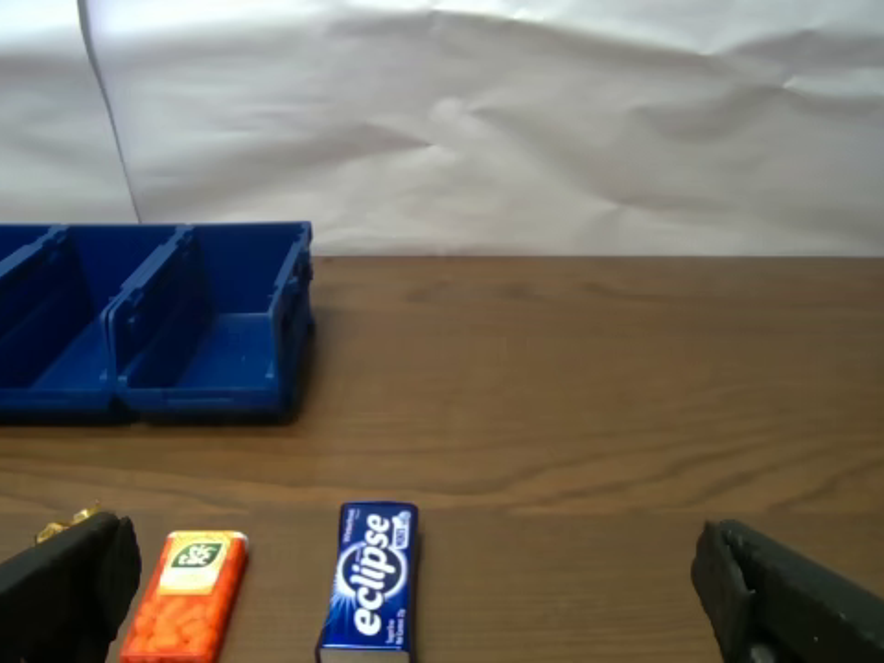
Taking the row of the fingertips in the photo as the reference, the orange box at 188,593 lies below it.
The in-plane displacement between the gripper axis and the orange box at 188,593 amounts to 0.104 meters to the left and 0.150 meters down.
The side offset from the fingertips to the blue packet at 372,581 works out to 0.023 meters to the left.
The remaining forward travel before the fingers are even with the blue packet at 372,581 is 0.105 meters.
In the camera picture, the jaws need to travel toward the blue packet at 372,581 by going down.
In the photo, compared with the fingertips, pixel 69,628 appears lower.
